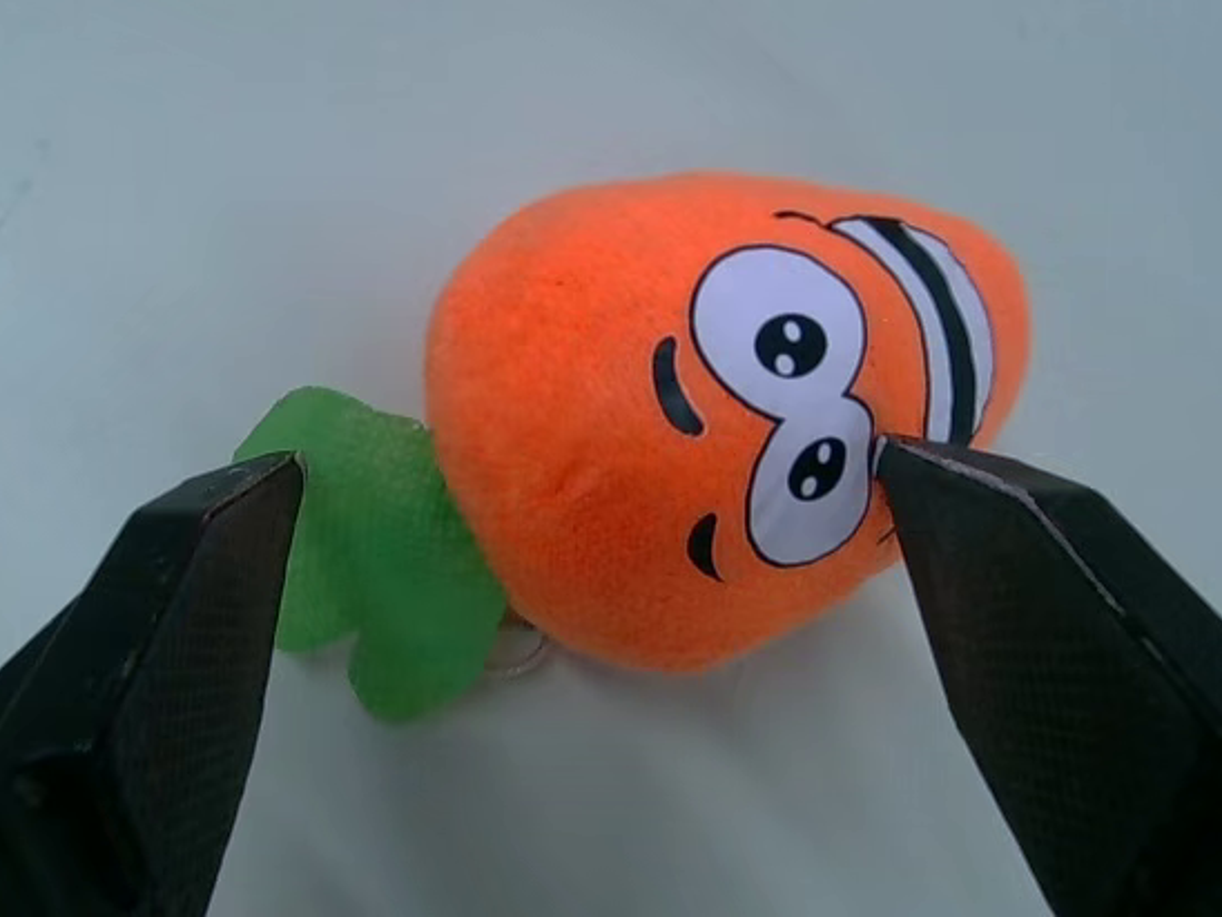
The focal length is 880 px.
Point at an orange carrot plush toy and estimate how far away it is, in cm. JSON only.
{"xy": [676, 360], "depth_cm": 10.1}
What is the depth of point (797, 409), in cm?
10.3
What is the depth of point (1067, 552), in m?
0.07
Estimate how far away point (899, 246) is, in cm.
11.8
